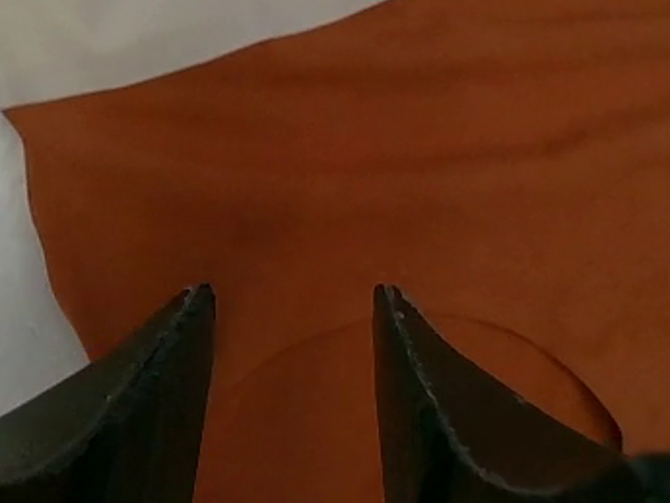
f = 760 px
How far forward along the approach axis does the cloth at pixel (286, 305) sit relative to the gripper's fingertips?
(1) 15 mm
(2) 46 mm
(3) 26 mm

3

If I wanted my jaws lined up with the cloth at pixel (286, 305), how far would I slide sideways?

Left by 5 mm.

